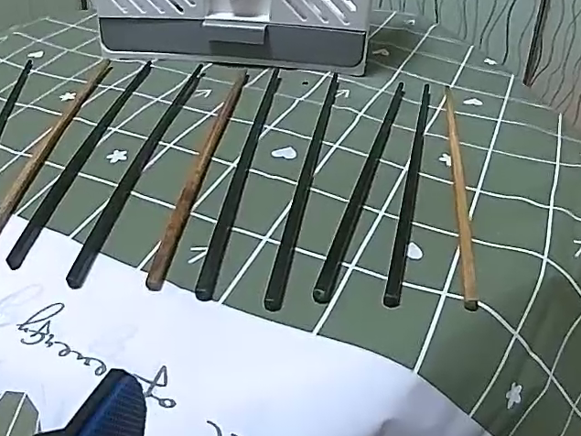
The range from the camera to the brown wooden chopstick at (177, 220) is 29.2 cm.
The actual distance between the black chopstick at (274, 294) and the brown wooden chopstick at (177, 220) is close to 7.4 cm.
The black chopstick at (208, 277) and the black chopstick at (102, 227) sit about 7.2 cm from each other.
